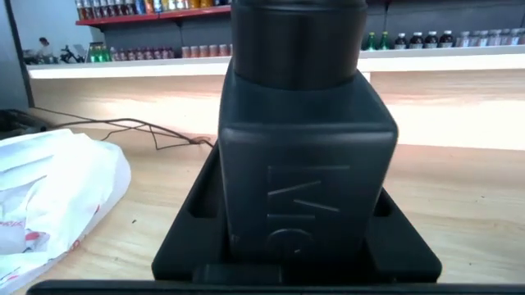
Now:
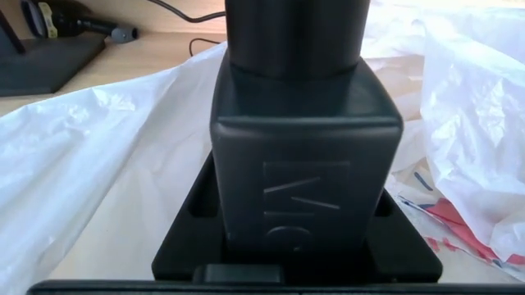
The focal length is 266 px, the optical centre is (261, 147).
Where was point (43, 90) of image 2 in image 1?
hidden
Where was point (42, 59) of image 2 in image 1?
hidden
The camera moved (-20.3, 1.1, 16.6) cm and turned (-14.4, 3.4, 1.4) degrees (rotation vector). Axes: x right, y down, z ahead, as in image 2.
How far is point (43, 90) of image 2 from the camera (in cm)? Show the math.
Same point in image 1: hidden, so can't triangulate
Depth by eye ≈ 27.3 cm
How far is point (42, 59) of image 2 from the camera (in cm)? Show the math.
Same point in image 1: hidden, so can't triangulate
Depth by eye ≈ 33.0 cm
